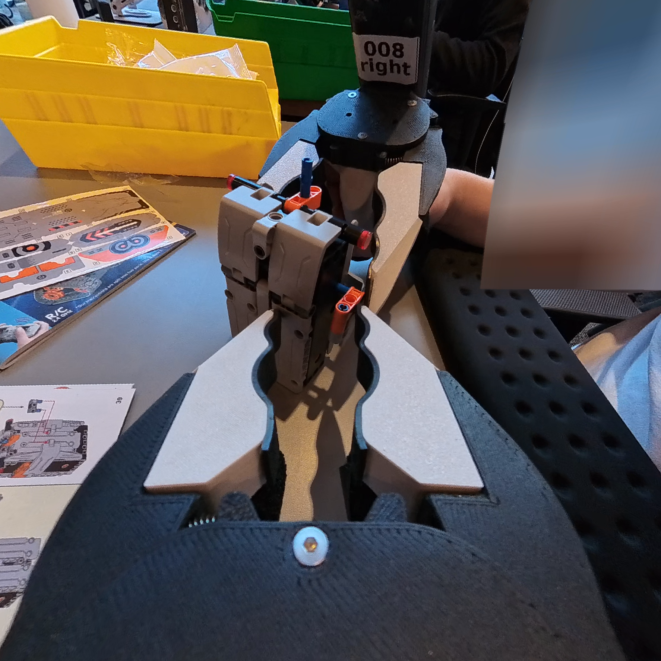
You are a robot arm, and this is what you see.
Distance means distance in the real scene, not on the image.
Distance (point <575, 461>, point <306, 380>)	16.0 centimetres.
point <67, 418> or point <1, 8> in front	Point <67, 418>.
point <242, 269> / point <67, 418> distance	14.0 centimetres.
line length point <603, 502> to point <2, 203>	53.6 centimetres.
